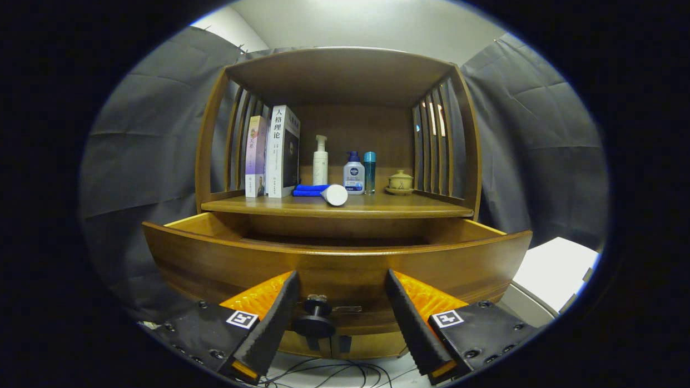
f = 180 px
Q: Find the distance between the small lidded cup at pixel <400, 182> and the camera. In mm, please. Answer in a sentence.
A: The depth of the small lidded cup at pixel <400, 182> is 508 mm.
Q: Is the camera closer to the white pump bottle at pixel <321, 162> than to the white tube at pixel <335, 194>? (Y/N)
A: N
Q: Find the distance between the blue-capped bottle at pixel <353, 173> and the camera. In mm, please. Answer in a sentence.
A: The z-distance from the camera to the blue-capped bottle at pixel <353, 173> is 506 mm.
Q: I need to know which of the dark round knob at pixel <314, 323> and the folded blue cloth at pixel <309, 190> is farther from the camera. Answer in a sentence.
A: Comparing the dark round knob at pixel <314, 323> with the folded blue cloth at pixel <309, 190>, the object at greater depth is the folded blue cloth.
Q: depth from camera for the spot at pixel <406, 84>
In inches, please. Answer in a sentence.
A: The estimated depth of the spot at pixel <406, 84> from the camera is 16.3 in.
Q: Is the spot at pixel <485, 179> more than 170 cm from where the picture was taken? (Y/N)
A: N
